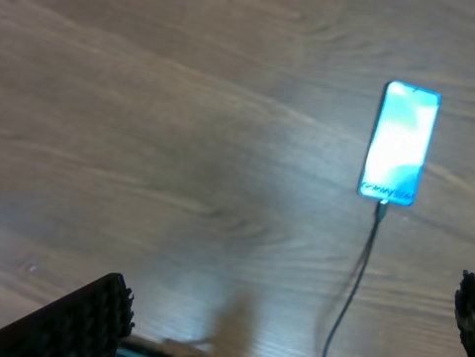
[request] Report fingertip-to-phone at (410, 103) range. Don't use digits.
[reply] sixteen inches
